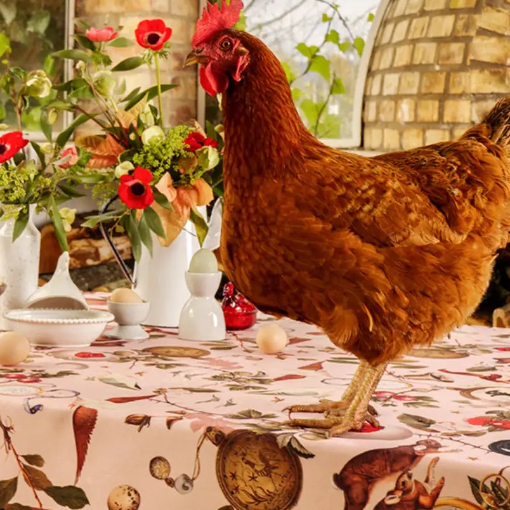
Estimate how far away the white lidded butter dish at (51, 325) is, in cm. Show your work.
Opposite edges: (4, 319), (112, 320)
Physical size ≈ 19.1 cm
Size in the image = sqrt((112 - 4)^2 + (320 - 319)^2) = 108 px
Focal length ≈ 1120 px
Distance from the camera = focal length * physical size / size in the image = 1120 * 19.1 / 108 = 198.1 cm
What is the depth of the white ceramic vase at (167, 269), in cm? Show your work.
Opposite edges: (187, 223), (166, 327)
Physical size ≈ 20.9 cm
Size in the image = sqrt((187 - 166)^2 + (327 - 223)^2) = 106 px
Distance from the camera = focal length * physical size / size in the image = 1120 * 20.9 / 106 = 220.8 cm
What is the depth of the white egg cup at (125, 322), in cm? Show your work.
Opposite edges: (107, 306), (149, 306)
Physical size ≈ 7.8 cm
Size in the image = 149 - 107 = 42 px
Distance from the camera = focal length * physical size / size in the image = 1120 * 7.8 / 42 = 208.0 cm
